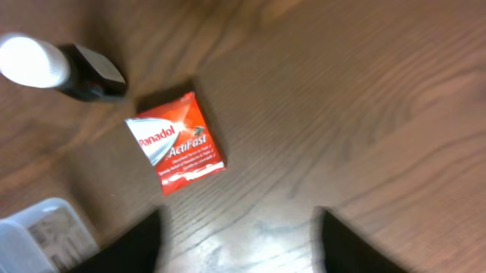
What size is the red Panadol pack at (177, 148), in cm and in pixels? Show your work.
Real size ≈ 8.0 cm
Edge pixels: (159, 106), (192, 181)
Apparent size = √((192 − 159)² + (181 − 106)²) = 82 px
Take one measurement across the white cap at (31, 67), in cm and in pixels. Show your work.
Real size ≈ 2.9 cm
Edge pixels: (27, 85), (38, 40)
Apparent size = √((38 − 27)² + (85 − 40)²) = 46 px
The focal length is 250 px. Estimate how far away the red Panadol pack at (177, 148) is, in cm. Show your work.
Distance = focal length × real size ÷ apparent size = 250 × 8.0 ÷ 82 = 24.4 cm
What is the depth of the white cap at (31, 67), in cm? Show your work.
Distance = focal length × real size ÷ apparent size = 250 × 2.9 ÷ 46 = 15.8 cm
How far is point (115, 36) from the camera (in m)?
0.26
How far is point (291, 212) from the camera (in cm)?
28.8
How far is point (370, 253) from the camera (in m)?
0.06
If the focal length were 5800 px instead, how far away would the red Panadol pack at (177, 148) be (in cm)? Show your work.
Distance = focal length × real size ÷ apparent size = 5800 × 8.0 ÷ 82 = 565.9 cm
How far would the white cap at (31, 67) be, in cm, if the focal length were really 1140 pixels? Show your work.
Distance = focal length × real size ÷ apparent size = 1140 × 2.9 ÷ 46 = 71.9 cm
